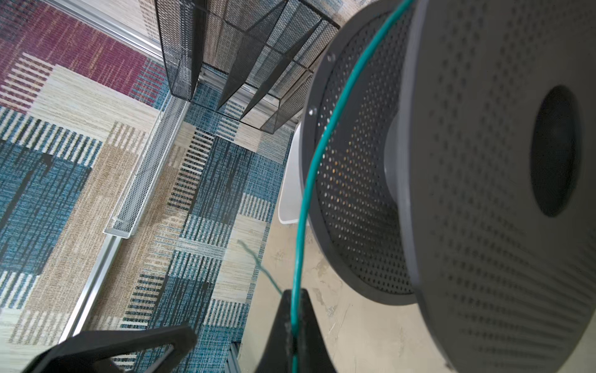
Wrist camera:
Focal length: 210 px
- point 157,110 range from camera (inches): 25.0
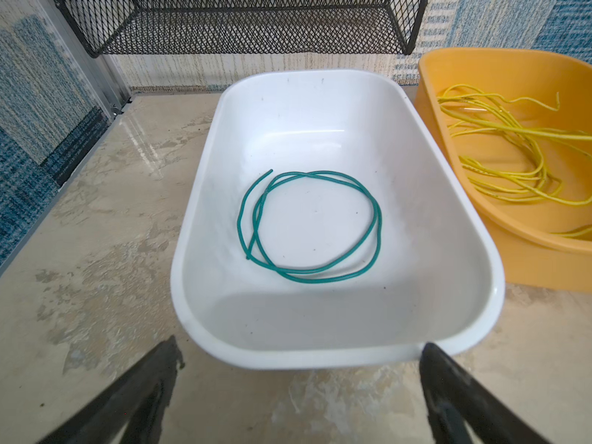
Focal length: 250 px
- point 377,411 range from camera (inches): 5.6
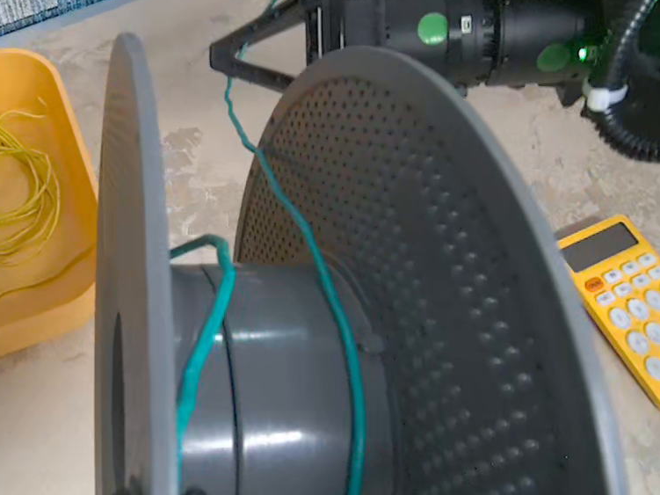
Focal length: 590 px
- point 638,375 range from camera (inches): 21.3
